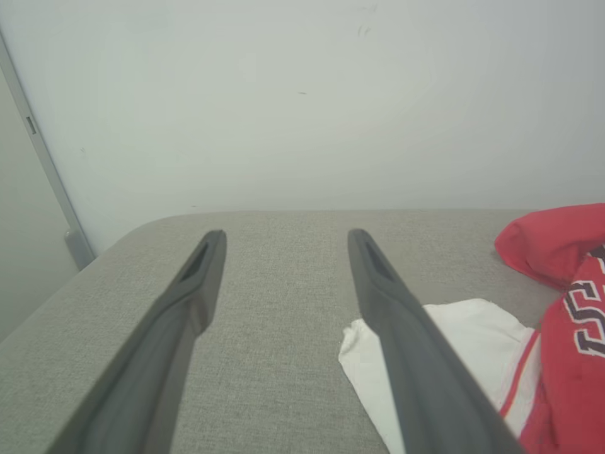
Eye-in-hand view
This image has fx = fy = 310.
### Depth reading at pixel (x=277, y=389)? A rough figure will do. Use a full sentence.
The distance between the camera and pixel (x=277, y=389) comes out to 229 millimeters.

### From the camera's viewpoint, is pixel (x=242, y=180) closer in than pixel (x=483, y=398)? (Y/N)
N

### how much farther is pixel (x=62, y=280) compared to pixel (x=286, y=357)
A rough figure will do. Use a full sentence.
Taking pixel (x=286, y=357) as the reference, pixel (x=62, y=280) is farther away by 515 millimeters.

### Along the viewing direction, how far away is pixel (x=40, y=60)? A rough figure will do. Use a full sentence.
Relative to the camera, pixel (x=40, y=60) sits at a depth of 594 millimeters.

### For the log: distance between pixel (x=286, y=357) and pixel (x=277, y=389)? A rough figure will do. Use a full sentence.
Going straight from pixel (x=286, y=357) to pixel (x=277, y=389) covers 27 millimeters.

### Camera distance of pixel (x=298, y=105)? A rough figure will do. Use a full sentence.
Pixel (x=298, y=105) sits 578 millimeters from the camera.

